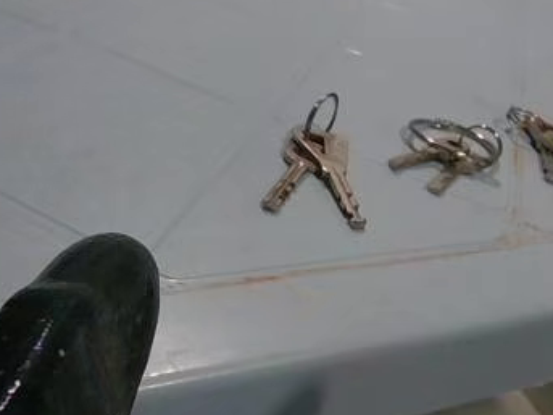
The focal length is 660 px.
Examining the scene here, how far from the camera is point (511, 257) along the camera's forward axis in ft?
0.750

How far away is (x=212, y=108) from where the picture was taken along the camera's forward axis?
281 mm

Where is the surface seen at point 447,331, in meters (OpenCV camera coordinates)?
(0.052, 0.038, 0.194)

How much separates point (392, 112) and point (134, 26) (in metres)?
0.145

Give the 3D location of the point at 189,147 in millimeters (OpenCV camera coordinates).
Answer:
(-34, -23, 252)

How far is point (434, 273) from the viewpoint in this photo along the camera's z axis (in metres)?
0.214

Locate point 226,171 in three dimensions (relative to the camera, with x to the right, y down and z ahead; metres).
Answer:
(-0.019, -0.013, 0.242)

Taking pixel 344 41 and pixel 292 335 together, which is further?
pixel 344 41

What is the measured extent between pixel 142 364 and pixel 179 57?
244 millimetres

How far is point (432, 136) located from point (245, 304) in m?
0.143

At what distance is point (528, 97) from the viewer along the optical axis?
1.145 feet

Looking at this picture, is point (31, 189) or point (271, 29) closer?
point (31, 189)

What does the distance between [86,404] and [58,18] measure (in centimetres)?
30.5

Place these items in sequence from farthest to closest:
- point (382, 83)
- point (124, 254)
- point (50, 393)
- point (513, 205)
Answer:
point (382, 83), point (513, 205), point (124, 254), point (50, 393)

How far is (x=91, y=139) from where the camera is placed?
0.246 metres

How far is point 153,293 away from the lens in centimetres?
10.2

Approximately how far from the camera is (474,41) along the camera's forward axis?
421 millimetres

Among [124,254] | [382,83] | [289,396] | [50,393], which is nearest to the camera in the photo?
[50,393]

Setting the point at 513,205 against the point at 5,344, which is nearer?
the point at 5,344

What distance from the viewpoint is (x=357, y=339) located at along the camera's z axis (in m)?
0.184

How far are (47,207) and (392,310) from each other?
0.113 metres

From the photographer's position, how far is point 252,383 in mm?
169

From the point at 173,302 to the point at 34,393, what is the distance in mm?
120
